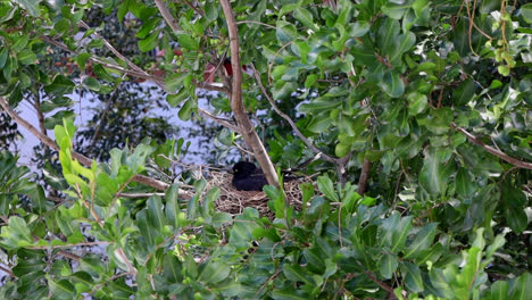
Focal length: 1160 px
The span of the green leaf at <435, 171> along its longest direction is 0.3 feet.
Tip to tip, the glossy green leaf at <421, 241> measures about 0.3 feet.
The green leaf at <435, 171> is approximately 0.2 feet in width.
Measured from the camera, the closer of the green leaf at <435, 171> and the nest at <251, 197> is the green leaf.
